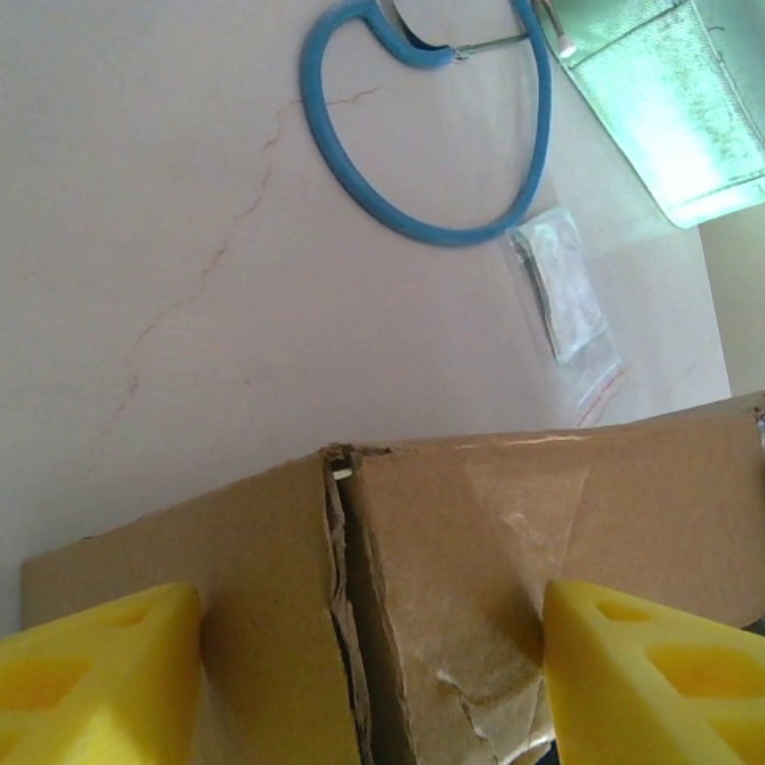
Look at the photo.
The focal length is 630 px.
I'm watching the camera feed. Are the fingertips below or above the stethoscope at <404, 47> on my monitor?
Below

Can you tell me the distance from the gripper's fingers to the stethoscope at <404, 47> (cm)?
31.1

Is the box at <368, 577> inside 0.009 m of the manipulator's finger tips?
No

